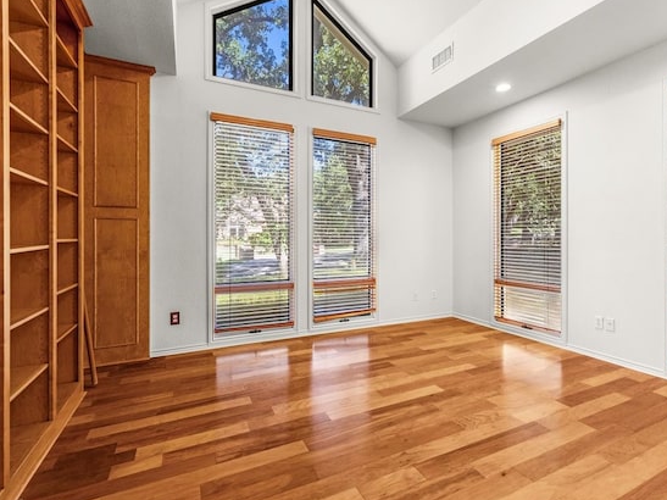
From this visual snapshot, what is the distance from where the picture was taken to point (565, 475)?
5.33 ft

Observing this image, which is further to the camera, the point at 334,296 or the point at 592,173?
the point at 334,296

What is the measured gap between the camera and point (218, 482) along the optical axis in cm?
167

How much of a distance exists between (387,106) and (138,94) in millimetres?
2743

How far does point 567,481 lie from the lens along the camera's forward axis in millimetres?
1583

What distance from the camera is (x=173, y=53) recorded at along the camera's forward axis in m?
3.05

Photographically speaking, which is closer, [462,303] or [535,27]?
[535,27]

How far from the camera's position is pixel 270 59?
13.0ft

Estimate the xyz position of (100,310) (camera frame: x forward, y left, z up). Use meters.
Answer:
(3.16, 1.97, -0.51)

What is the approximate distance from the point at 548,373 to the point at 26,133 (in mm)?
3911

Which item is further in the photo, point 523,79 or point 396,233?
point 396,233

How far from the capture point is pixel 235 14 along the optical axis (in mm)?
3825

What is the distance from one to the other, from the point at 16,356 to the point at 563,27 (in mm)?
4061

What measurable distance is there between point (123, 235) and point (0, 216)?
5.62 ft

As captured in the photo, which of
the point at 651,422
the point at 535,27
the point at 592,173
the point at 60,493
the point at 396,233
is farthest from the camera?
the point at 396,233

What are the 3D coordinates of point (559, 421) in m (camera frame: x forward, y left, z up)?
(2.10, -1.36, -1.03)

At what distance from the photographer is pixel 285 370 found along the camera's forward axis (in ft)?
9.93

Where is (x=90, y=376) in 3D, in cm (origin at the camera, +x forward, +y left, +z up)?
(287, 186, -97)

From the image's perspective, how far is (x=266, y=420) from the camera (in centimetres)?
221

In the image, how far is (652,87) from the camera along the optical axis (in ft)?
9.01

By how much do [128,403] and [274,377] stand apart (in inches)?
38.9

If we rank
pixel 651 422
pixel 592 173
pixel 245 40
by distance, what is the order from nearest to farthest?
pixel 651 422 < pixel 592 173 < pixel 245 40

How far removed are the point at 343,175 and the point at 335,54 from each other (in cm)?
147
